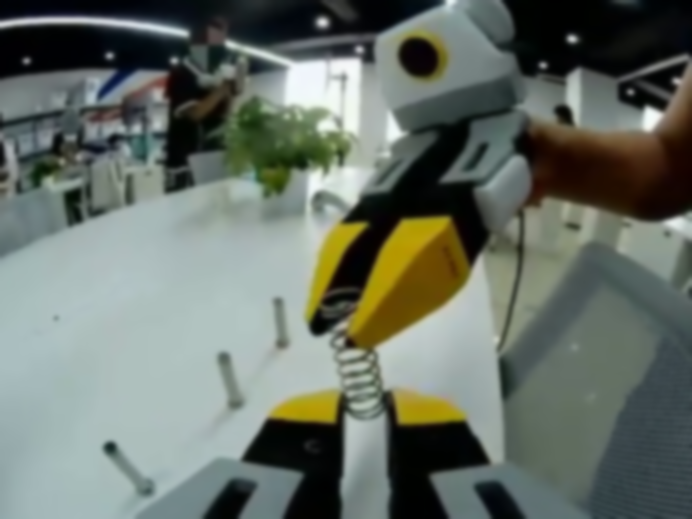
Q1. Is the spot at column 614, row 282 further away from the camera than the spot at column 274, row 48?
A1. no

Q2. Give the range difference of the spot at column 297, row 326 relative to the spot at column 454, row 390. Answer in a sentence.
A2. Depth difference is 10.2 cm.

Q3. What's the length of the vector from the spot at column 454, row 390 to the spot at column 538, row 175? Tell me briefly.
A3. Close to 20.8 cm.

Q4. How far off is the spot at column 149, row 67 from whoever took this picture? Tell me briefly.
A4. Estimated at 361.7 cm.

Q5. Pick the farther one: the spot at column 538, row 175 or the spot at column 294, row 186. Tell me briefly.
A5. The spot at column 294, row 186, by depth.

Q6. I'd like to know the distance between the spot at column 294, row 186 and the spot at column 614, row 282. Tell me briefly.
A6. Just about 76.6 cm.

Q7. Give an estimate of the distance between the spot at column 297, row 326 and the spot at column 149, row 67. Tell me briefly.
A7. About 565.5 cm apart.

